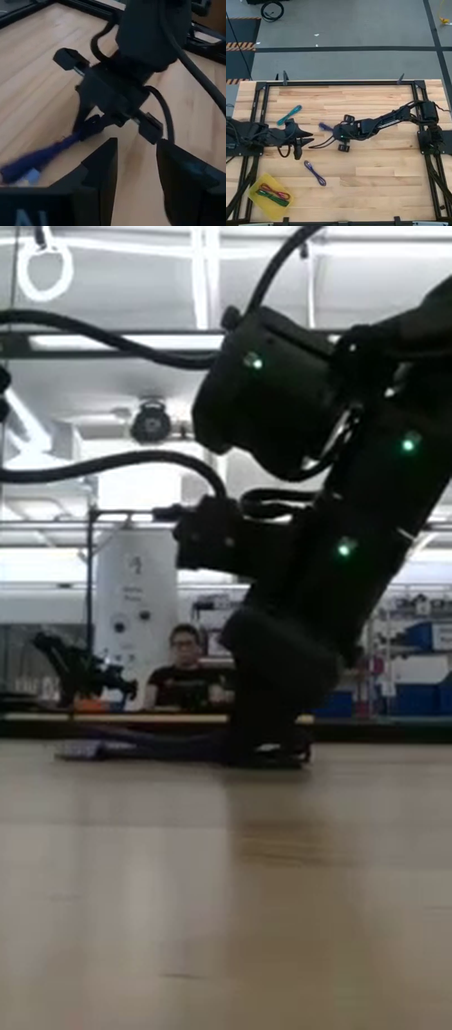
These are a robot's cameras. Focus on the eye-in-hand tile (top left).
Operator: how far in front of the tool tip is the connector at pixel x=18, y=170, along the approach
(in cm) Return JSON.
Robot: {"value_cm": 12.9}
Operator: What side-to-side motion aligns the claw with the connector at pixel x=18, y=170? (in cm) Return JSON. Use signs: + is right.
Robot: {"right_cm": -14.5}
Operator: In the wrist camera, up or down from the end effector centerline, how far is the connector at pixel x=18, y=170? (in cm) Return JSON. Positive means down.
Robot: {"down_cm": 10.5}
